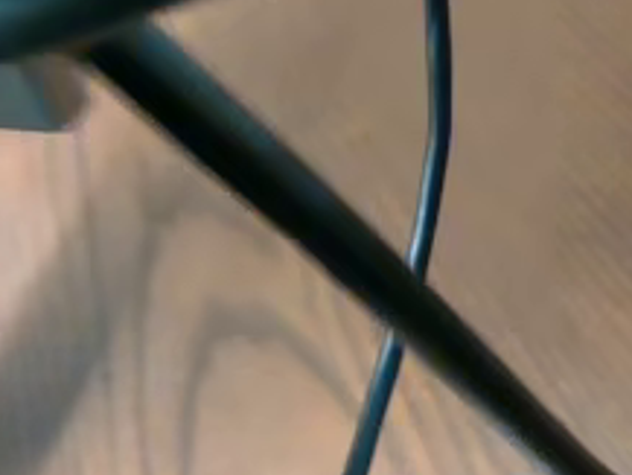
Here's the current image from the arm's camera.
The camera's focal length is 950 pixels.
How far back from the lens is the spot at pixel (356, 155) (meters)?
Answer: 0.393 m, roughly.
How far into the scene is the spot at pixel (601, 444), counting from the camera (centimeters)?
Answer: 25.2 cm, roughly.
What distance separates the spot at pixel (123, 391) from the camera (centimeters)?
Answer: The spot at pixel (123, 391) sits about 39.1 cm away.
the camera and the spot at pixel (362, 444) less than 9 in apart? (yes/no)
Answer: No.
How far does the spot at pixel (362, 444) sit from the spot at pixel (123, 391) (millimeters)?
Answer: My estimate is 123 mm.
